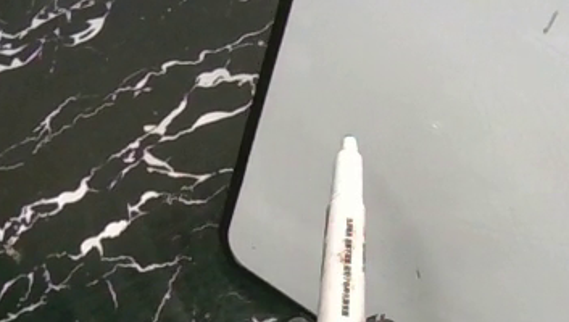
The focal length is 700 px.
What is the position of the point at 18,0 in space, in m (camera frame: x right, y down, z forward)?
(-0.168, -0.100, 0.489)

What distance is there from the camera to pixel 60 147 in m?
0.433

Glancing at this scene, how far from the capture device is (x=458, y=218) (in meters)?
0.281

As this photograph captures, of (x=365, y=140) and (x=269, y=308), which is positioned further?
(x=269, y=308)

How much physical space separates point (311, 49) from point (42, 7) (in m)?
0.252

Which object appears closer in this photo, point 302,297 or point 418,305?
point 418,305

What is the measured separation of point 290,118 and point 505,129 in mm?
100

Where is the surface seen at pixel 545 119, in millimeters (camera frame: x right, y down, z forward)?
(94, -15, 246)

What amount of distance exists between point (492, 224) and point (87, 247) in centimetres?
23.1

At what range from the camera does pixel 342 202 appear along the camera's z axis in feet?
0.563

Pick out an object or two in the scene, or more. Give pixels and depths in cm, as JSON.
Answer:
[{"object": "white marker", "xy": [345, 237], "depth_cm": 16.1}]

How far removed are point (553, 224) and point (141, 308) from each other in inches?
8.85

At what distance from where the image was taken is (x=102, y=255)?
1.303ft

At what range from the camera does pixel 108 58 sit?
460 millimetres

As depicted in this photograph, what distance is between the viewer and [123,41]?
18.34 inches

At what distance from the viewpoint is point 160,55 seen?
0.458 meters

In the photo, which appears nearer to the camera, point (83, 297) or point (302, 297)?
point (302, 297)

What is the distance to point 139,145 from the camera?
16.87 inches
